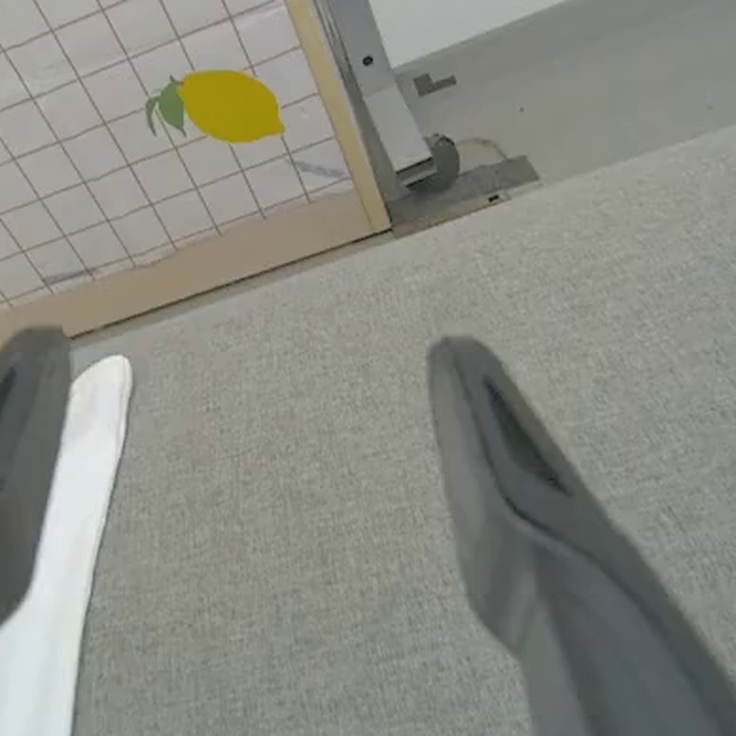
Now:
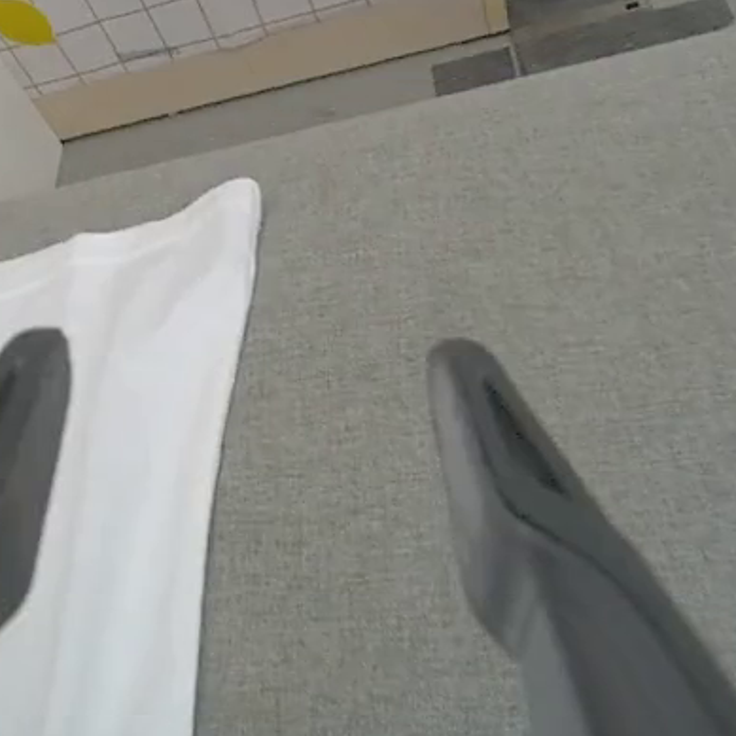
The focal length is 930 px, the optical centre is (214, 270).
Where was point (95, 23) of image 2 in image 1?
[20, 253]
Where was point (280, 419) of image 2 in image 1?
[143, 546]
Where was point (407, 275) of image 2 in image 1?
[245, 417]
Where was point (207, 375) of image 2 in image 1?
[83, 519]
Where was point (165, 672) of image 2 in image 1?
out of view
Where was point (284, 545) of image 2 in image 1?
[143, 649]
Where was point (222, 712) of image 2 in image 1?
out of view
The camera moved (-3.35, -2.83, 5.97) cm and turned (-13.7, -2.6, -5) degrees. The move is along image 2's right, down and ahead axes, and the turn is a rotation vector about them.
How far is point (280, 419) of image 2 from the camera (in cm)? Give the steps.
Same point in image 1: (143, 546)
Lens distortion: small
With the camera's turn undone = (143, 546) rotated by (13.7, 2.6, 5) degrees = (174, 311)
Shift in y = 311 − 419 = -108 px
Pixels from centre = 311 − 270 = 41 px
Depth = (focal length × move down − pixels from centre × move ahead) ÷ shift = (930 × (-2.83) − 41 × 5.97) ÷ (-108) = (-2631.9 − 244.77) ÷ (-108) = -2876.67 ÷ (-108) = 26.6 cm
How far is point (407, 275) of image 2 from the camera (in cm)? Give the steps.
Same point in image 1: (245, 417)
Lens distortion: small
With the camera's turn undone = (245, 417) rotated by (13.7, 2.6, 5) degrees = (284, 198)
Shift in x = 284 − 407 = -123 px
Pixels from centre = 284 − 214 = 70 px
Depth = (focal length × move right − pixels from centre × move ahead) ÷ shift = (930 × (-3.35) − 70 × 5.97) ÷ (-123) = (-3115.5 − 417.9) ÷ (-123) = -3533.4 ÷ (-123) = 28.7 cm
